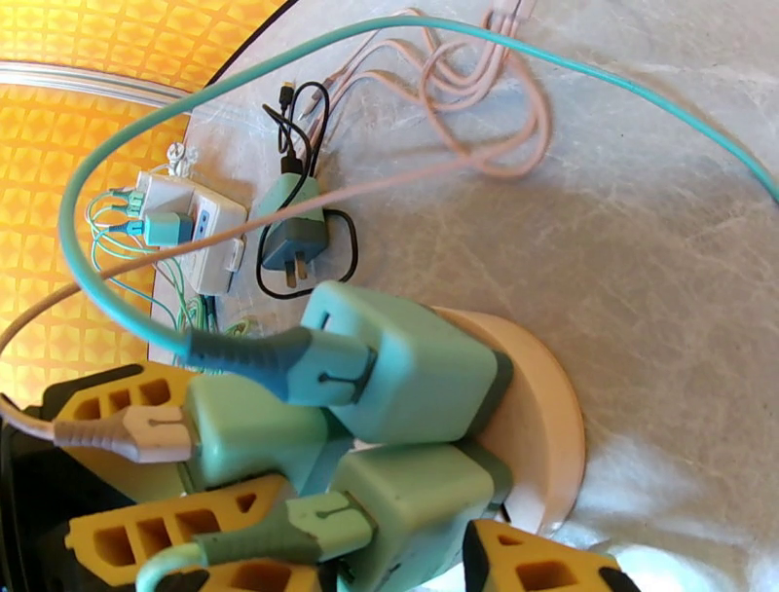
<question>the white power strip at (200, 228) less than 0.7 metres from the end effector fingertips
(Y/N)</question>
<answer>Y</answer>
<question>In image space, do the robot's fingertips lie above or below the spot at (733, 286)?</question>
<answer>below</answer>
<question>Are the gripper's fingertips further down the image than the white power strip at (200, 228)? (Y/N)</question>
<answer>Y</answer>
